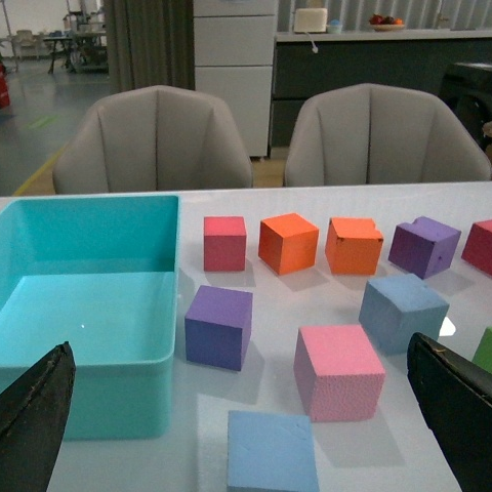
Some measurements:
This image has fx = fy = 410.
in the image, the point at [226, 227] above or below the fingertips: above
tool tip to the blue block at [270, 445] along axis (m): 0.101
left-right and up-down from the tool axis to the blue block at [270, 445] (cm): right 4.6, down 19.0
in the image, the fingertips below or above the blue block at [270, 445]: above
